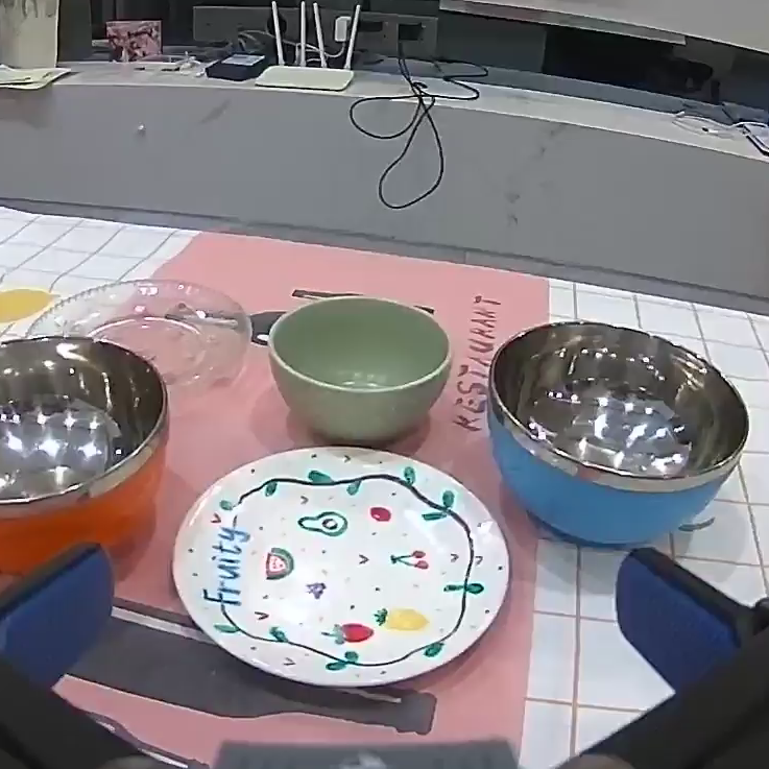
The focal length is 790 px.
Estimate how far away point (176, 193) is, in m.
1.670
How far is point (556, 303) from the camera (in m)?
0.572
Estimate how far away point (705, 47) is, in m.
1.530
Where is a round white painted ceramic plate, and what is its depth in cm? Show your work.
Pixel: (336, 565)
Edges: (173, 567), (508, 567)
Size in the image = 508 - 173 = 335 px
True size: about 14.5 cm
Distance from the camera = focal length * true size / size in the image = 790 * 14.5 / 335 = 34.2 cm
